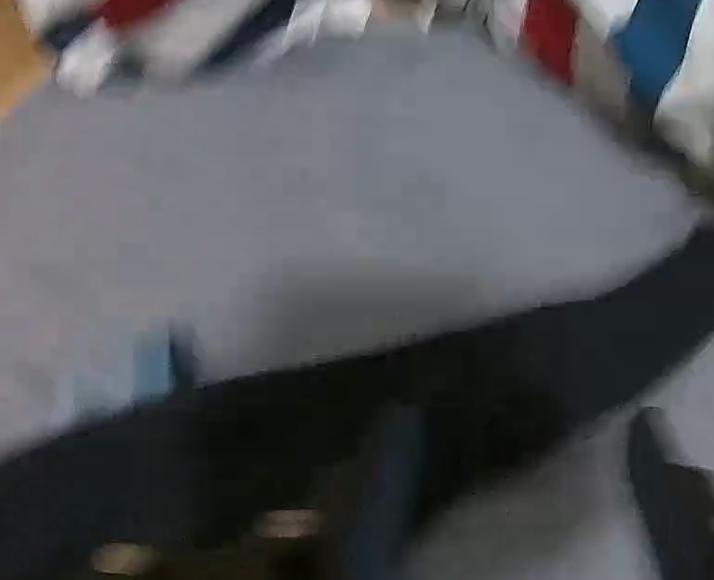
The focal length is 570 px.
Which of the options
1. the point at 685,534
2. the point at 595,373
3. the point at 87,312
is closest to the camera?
the point at 685,534

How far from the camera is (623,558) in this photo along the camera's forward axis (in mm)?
160

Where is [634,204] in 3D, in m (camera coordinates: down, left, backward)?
(-0.036, -0.116, -0.221)

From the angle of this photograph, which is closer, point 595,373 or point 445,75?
point 595,373

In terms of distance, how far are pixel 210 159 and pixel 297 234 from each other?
0.068 metres

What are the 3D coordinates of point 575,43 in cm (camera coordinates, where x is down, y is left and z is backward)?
(-10.7, -9.1, -21.9)

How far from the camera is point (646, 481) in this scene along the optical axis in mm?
95

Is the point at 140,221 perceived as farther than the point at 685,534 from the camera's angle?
Yes

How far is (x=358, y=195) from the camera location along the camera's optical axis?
0.810ft

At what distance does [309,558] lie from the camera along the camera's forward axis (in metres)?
0.079

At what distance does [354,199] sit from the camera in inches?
9.69

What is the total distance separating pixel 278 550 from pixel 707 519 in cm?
6.6

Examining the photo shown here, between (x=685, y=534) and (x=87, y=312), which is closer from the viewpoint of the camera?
(x=685, y=534)

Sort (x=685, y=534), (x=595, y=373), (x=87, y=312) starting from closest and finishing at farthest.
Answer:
(x=685, y=534), (x=595, y=373), (x=87, y=312)

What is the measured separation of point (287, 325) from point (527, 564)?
4.85 inches

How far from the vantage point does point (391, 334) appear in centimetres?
21.4

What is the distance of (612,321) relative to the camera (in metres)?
0.189

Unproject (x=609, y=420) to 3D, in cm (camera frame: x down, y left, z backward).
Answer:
(4.6, -8.4, -18.0)

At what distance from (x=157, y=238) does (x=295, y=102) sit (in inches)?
3.80

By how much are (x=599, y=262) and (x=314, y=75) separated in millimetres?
175

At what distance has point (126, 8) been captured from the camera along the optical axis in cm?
24.5

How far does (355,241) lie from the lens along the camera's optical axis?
23.6 centimetres

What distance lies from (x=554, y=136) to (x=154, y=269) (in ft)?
0.625
